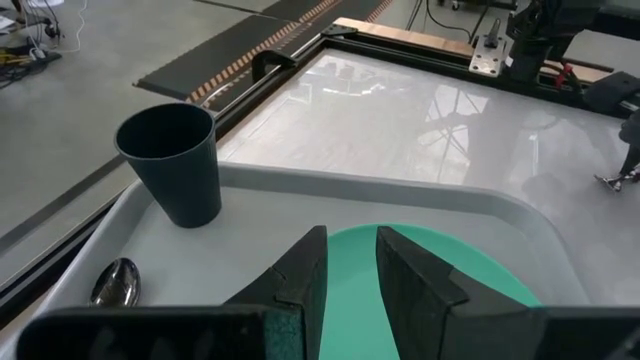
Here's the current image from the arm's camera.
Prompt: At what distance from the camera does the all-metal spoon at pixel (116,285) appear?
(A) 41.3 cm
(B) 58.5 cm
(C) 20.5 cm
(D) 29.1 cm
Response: D

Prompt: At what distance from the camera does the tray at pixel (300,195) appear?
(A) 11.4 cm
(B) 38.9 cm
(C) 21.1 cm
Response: B

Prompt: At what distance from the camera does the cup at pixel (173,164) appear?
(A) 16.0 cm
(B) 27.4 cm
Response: B

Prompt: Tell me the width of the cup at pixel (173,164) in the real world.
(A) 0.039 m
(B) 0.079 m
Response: B

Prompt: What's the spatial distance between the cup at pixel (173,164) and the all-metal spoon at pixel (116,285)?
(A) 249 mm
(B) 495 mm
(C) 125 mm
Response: C

